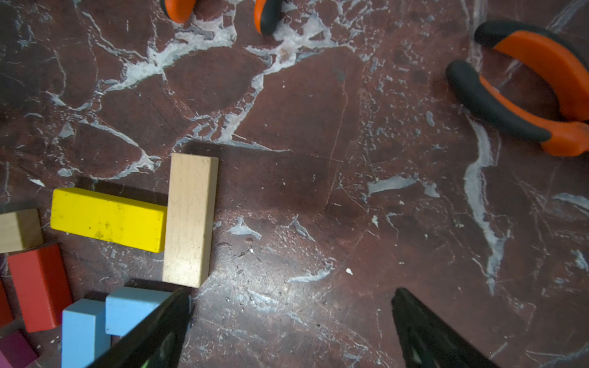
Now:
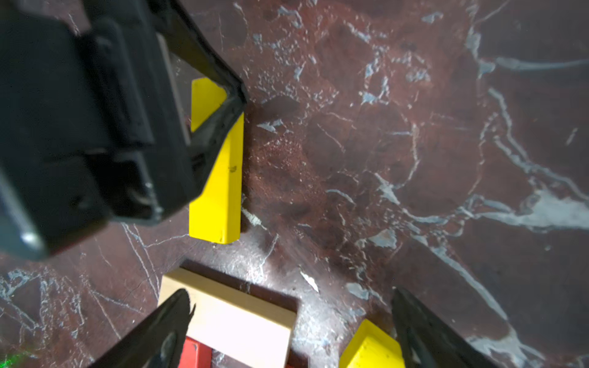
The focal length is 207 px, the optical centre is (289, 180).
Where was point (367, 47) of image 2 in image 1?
[10, 8]
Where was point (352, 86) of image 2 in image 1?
[12, 39]
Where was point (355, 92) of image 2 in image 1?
[15, 42]
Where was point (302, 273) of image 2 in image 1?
[31, 180]
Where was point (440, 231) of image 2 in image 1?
[91, 111]
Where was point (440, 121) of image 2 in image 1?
[67, 42]
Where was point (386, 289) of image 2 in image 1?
[79, 162]
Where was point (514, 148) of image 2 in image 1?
[106, 43]
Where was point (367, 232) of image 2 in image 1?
[56, 132]
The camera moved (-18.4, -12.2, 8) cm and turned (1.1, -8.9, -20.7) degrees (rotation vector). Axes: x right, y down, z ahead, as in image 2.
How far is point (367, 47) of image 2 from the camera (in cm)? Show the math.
In image 1: (10, 8)
Lens distortion: small, but non-square pixels can throw off triangulation
Depth ≈ 12.0 cm
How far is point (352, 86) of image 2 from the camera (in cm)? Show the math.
In image 1: (12, 39)
Lens distortion: small, but non-square pixels can throw off triangulation
Depth ≈ 12.1 cm
